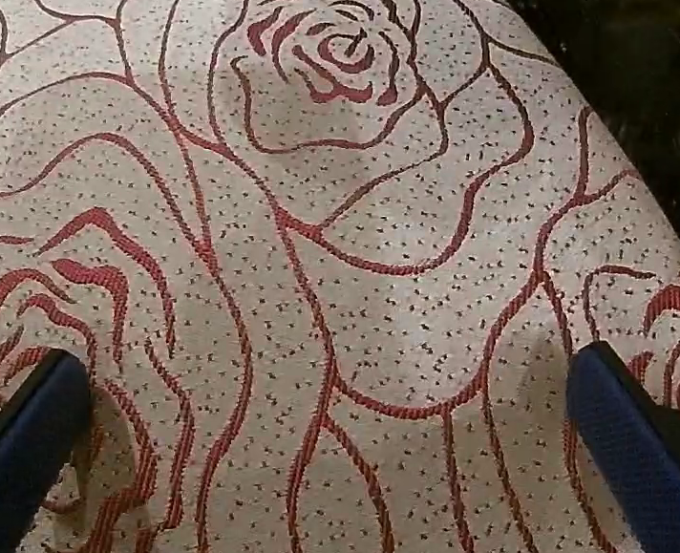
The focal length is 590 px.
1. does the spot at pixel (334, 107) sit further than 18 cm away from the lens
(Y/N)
N
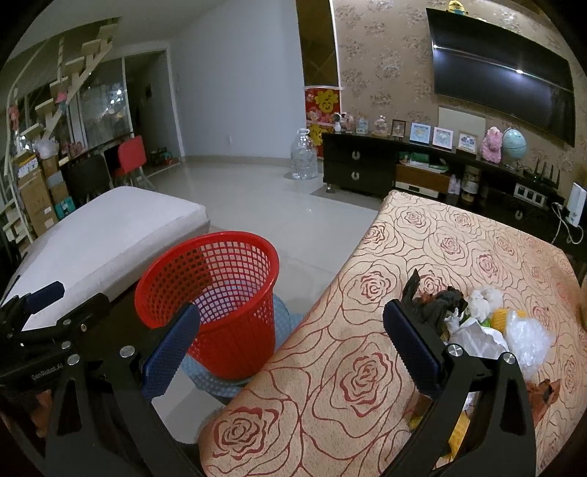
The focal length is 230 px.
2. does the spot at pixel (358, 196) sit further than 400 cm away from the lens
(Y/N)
N
